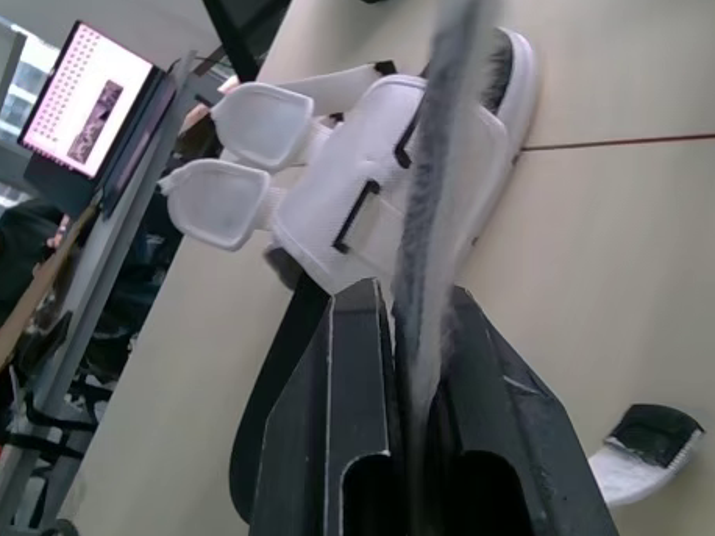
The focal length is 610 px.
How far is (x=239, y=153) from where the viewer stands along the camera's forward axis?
31.0 cm

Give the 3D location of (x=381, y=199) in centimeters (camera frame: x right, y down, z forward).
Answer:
(1.0, -2.9, 25.7)

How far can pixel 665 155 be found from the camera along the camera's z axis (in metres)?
0.189

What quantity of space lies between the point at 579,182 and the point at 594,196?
0.41 inches

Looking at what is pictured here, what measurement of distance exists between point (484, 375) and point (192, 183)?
0.717 ft

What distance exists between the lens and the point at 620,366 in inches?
6.82

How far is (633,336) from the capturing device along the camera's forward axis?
0.174m

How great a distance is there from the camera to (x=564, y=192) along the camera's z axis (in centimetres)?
22.0

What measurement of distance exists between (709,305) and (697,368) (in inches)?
0.68

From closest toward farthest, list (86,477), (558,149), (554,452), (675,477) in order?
(554,452) → (675,477) → (558,149) → (86,477)

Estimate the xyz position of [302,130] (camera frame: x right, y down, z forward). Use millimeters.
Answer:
(-28, -68, 300)

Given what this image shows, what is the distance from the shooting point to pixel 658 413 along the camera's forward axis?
0.154 meters

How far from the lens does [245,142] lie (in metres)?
0.307

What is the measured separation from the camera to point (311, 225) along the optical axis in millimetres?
266

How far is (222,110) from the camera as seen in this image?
31.6 cm

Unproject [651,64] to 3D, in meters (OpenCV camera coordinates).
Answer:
(0.102, -0.071, 0.209)

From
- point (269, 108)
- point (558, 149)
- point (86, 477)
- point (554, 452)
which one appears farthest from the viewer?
point (86, 477)

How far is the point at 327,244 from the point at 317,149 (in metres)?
0.059

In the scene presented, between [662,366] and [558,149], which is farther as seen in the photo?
[558,149]

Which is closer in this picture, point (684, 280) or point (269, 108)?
point (684, 280)

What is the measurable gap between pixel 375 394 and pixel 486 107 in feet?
0.706

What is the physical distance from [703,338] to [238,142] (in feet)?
0.752

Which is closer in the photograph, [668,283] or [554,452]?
[554,452]
